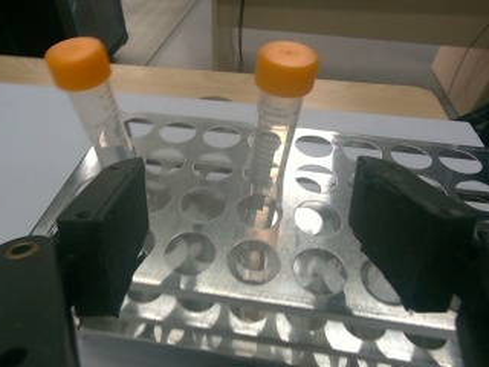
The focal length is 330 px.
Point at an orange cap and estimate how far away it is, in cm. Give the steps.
Location: (288, 60)
Edges: (255, 69), (317, 69)
Size in pixels = 317 - 255 = 62 px
Actual size ≈ 2.0 cm
Distance = focal length * actual size / size in pixels = 330 * 2.0 / 62 = 10.6 cm
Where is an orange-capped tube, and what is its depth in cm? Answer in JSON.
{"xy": [77, 57], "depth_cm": 11.6}
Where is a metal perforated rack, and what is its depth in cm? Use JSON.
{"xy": [268, 289], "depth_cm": 9.8}
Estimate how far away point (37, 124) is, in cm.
30.3
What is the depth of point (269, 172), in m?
0.144
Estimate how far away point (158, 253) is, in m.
0.108
